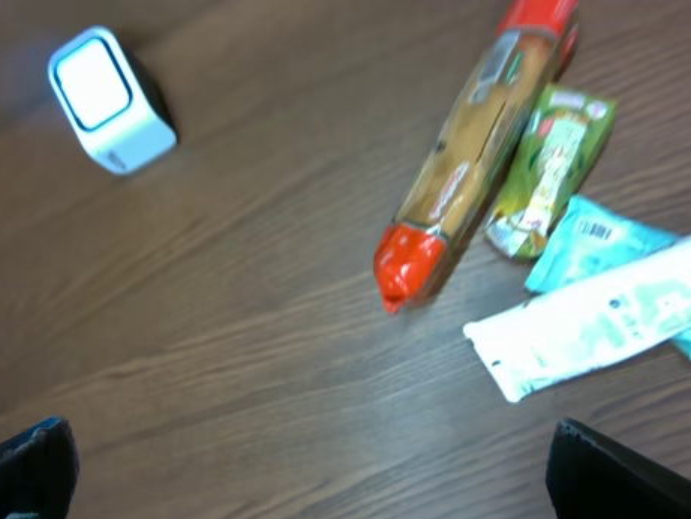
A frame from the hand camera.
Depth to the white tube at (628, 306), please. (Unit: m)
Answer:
0.337 m.
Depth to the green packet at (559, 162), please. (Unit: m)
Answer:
0.361 m.
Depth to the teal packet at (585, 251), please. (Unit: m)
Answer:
0.371 m.
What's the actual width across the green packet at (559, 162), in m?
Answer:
0.053 m.
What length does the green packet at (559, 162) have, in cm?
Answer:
14.0 cm.
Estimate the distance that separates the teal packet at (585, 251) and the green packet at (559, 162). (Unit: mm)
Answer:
71 mm.
